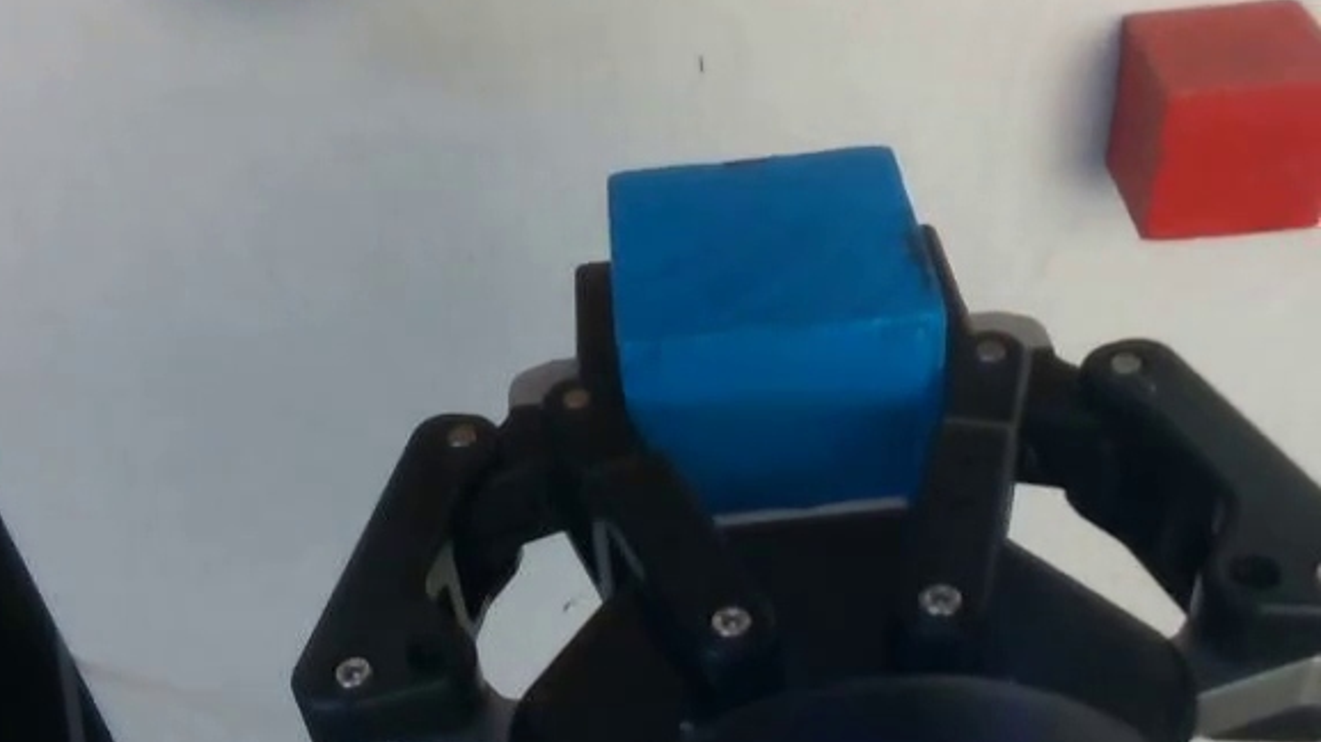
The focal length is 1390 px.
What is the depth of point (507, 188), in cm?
46.2
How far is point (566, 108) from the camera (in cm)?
44.2
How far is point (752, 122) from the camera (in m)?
0.442
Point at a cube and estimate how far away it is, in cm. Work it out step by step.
Pixel: (1216, 115)
Edge pixels: (1214, 8), (1214, 234)
Apparent span = 234 − 8 = 226 px
Actual span ≈ 6.6 cm
Distance = focal length × actual span ÷ apparent span = 1390 × 6.6 ÷ 226 = 40.6 cm
